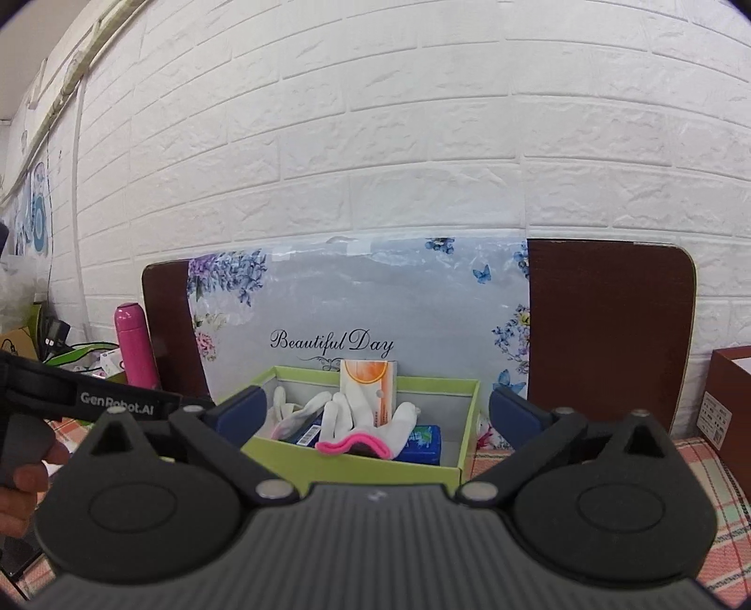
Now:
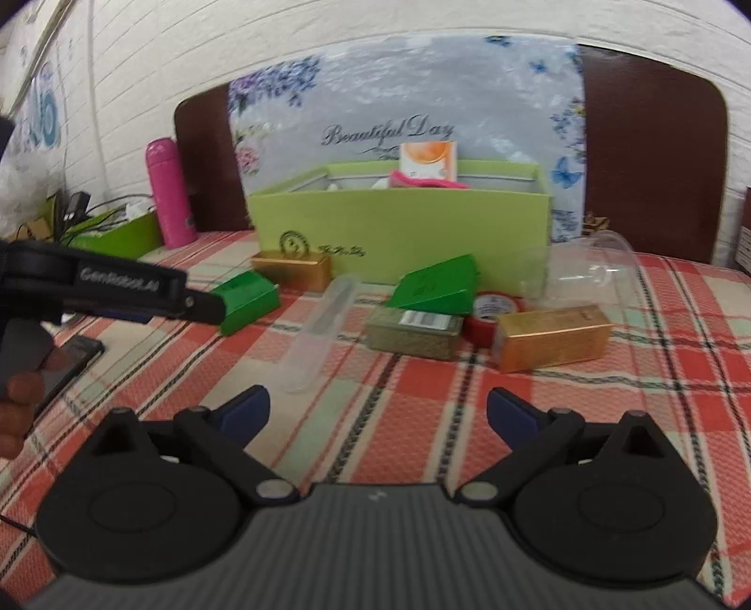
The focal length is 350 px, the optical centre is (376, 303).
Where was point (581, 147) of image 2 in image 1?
[524, 357]
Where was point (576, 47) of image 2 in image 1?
[525, 244]
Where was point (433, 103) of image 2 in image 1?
[372, 318]
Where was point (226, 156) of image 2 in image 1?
[187, 333]
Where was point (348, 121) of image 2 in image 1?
[292, 328]
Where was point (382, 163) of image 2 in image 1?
[325, 374]
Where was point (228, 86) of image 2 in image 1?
[187, 264]
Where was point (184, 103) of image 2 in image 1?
[150, 268]
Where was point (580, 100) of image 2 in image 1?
[525, 307]
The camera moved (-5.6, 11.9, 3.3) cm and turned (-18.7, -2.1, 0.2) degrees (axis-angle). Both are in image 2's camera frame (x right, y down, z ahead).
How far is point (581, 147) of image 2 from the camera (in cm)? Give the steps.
Same point in image 1: (524, 357)
Lens distortion: too large to triangulate
Depth by eye ≈ 31.4 cm
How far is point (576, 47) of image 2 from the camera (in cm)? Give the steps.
Same point in image 1: (525, 244)
Lens distortion: too large to triangulate
Depth by eye ≈ 25.8 cm
